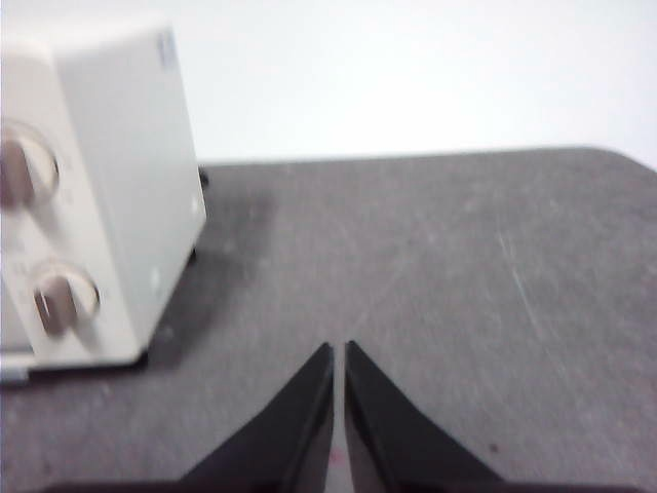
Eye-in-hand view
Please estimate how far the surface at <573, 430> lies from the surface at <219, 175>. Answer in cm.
55.5cm

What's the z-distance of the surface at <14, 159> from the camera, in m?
0.217m

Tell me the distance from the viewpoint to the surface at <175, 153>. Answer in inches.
14.8in

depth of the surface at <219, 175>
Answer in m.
0.680m

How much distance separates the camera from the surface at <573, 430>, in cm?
27.1cm

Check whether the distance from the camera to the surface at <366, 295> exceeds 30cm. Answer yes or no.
yes

